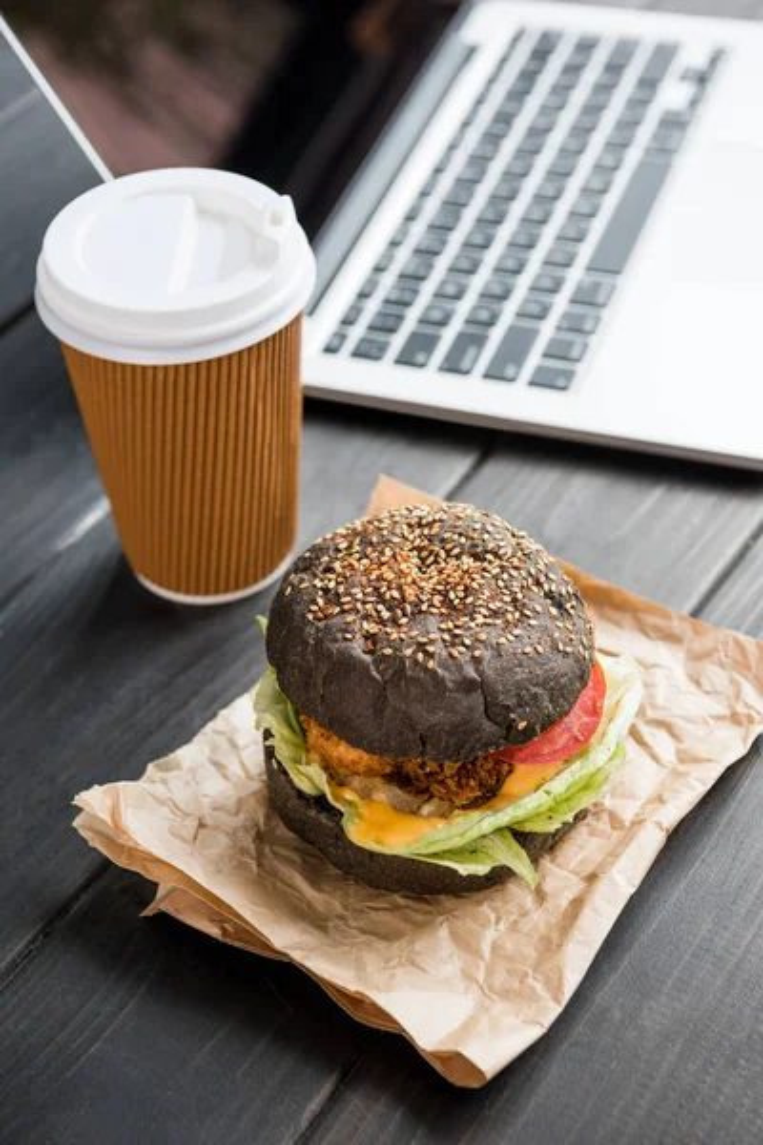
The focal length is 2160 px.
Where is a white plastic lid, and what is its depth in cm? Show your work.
Position in the image: (172, 268)
Edges: (37, 283), (311, 252)
Apparent size = √((311 − 37)² + (283 − 252)²) = 276 px
Real size ≈ 8.7 cm
Distance from the camera = focal length × real size / apparent size = 2160 × 8.7 / 276 = 68.1 cm
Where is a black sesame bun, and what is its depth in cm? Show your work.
Position in the image: (432, 634)
Edges: (271, 626), (592, 645)
Apparent size = √((592 − 271)² + (645 − 626)²) = 322 px
Real size ≈ 9.6 cm
Distance from the camera = focal length × real size / apparent size = 2160 × 9.6 / 322 = 64.4 cm
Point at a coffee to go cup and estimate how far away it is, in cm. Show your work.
Position in the image: (185, 371)
Edges: (159, 172), (220, 600)
Apparent size = √((220 − 159)² + (600 − 172)²) = 432 px
Real size ≈ 13.8 cm
Distance from the camera = focal length × real size / apparent size = 2160 × 13.8 / 432 = 69.0 cm
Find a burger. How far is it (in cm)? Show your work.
Position in the image: (437, 699)
Edges: (388, 512), (483, 886)
Apparent size = √((483 − 388)² + (886 − 512)²) = 386 px
Real size ≈ 11.6 cm
Distance from the camera = focal length × real size / apparent size = 2160 × 11.6 / 386 = 64.9 cm
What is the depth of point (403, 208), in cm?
88.5
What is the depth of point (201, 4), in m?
0.82
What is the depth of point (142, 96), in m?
0.81
